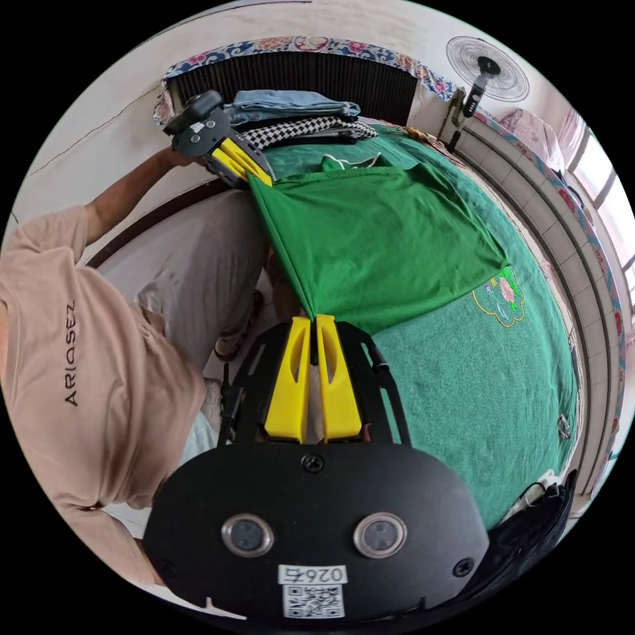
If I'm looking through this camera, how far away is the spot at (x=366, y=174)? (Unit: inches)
13.8 in
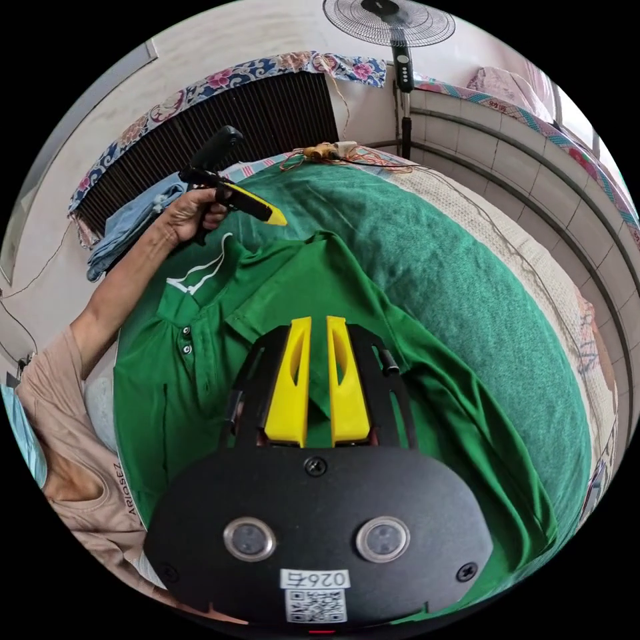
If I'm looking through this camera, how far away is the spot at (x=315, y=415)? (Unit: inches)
6.9 in
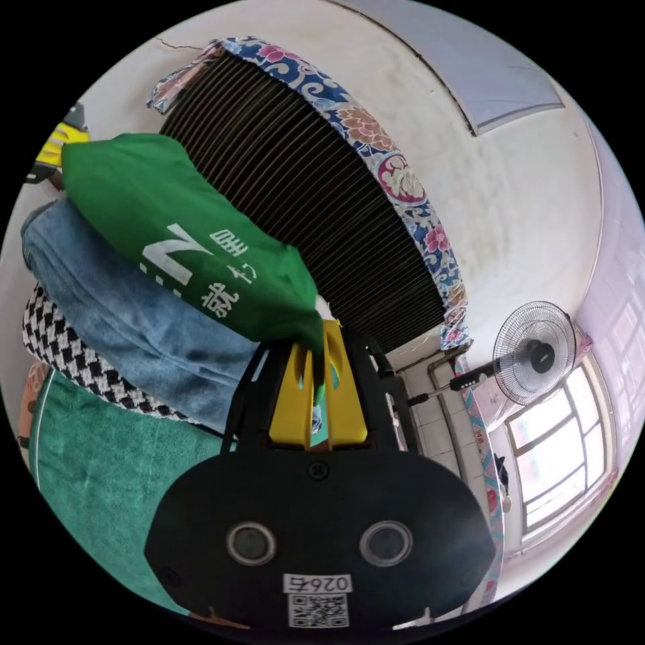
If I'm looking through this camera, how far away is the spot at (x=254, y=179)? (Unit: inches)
15.2 in
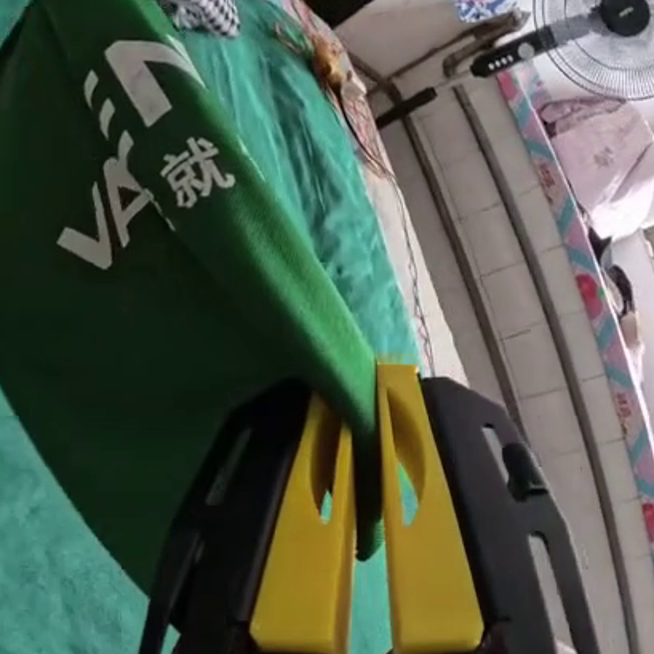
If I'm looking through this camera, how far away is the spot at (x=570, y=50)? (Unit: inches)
40.7 in
